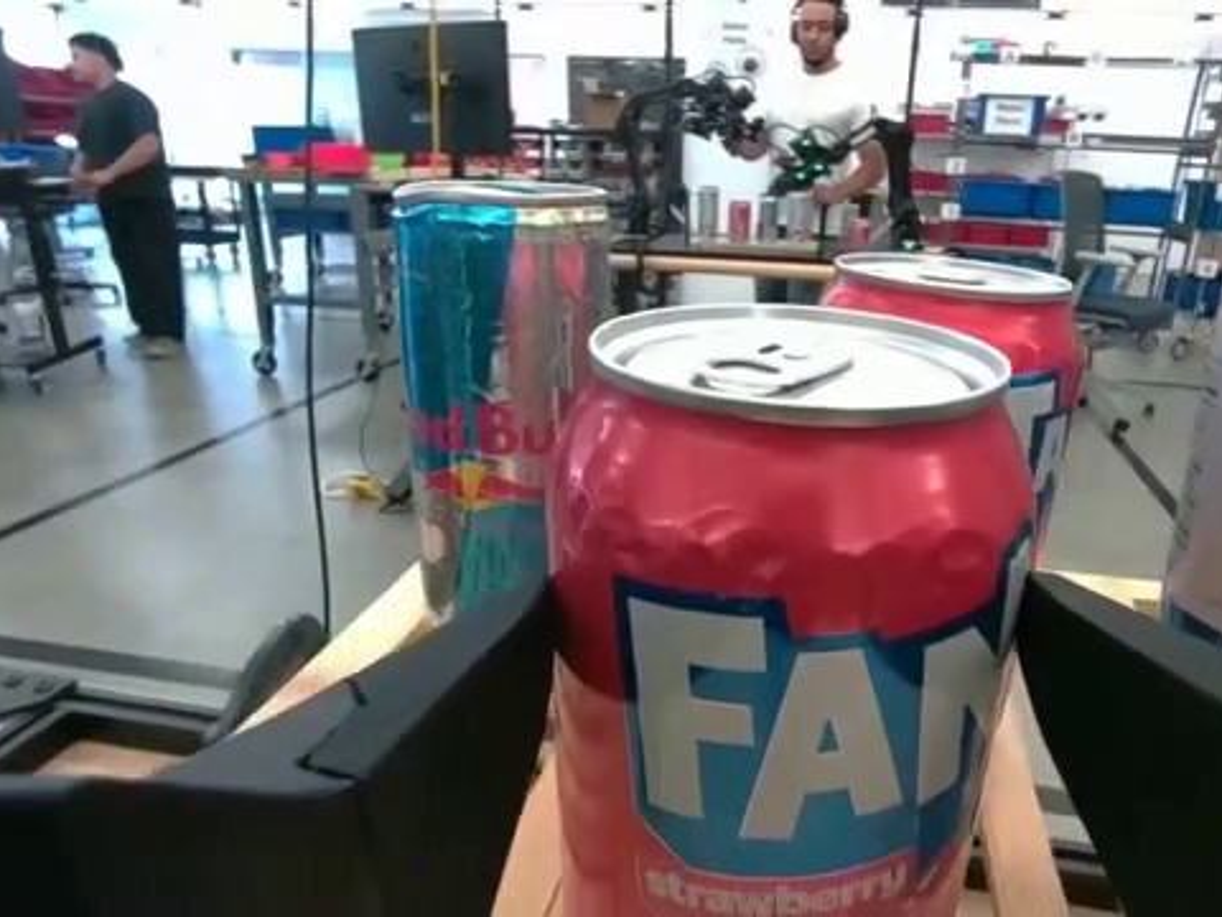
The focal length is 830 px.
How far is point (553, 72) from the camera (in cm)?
461.2
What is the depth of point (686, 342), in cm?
9.9
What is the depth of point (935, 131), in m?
4.794
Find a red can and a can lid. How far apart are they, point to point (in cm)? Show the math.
Red can: at (790, 485), depth ~ 8.1 cm
Can lid: at (772, 365), depth ~ 9.2 cm
Difference across the image ~ 1.3 cm
Depth difference = 9.2 - 8.1 = 1.1 cm
Straight-line distance = sqrt(difference across the image**2 + depth difference**2) = sqrt(1.3**2 + 1.1**2) = 1.7 cm
